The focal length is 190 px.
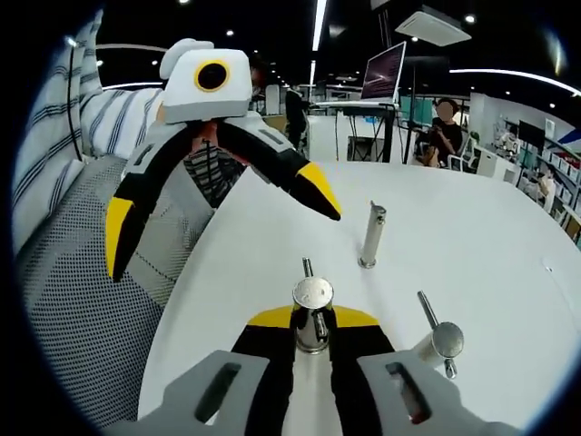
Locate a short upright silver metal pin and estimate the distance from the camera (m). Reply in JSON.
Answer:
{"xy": [311, 295], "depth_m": 0.086}

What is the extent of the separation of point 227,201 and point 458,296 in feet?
1.161

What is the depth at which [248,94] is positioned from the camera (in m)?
0.131

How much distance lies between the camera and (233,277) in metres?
0.173

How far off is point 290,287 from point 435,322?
124mm

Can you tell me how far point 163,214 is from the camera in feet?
0.715

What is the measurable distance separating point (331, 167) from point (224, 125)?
0.331 meters

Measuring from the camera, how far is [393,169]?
1.468ft

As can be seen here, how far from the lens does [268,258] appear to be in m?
0.196

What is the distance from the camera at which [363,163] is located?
1.576 ft

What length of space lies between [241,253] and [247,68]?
0.596 ft

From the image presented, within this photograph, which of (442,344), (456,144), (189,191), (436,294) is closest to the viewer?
(442,344)

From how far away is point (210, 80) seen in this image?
0.102m

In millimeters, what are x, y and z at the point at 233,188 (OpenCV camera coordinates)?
(-134, -66, 357)

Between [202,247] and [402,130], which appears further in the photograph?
[402,130]

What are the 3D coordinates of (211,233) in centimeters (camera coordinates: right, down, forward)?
(-11.8, 1.5, 23.3)

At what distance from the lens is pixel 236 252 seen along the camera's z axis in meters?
0.203

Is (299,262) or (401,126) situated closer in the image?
(299,262)
